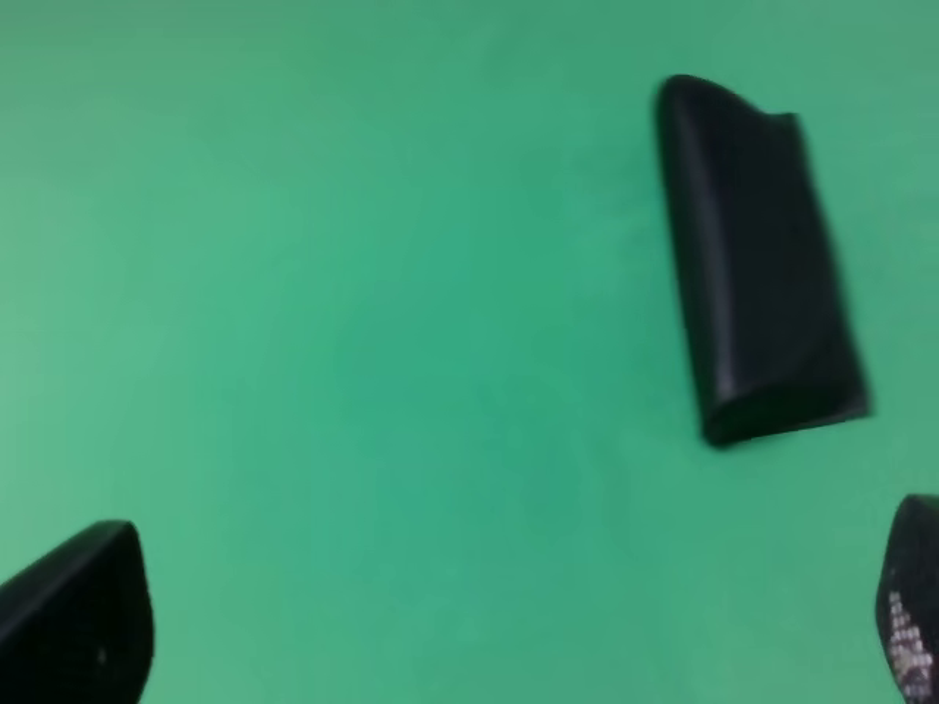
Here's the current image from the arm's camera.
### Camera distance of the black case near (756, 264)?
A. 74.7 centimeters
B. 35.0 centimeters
B. 35.0 centimeters

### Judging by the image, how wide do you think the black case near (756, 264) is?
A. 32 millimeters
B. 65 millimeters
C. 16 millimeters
B. 65 millimeters

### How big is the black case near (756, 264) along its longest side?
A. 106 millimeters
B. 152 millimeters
B. 152 millimeters

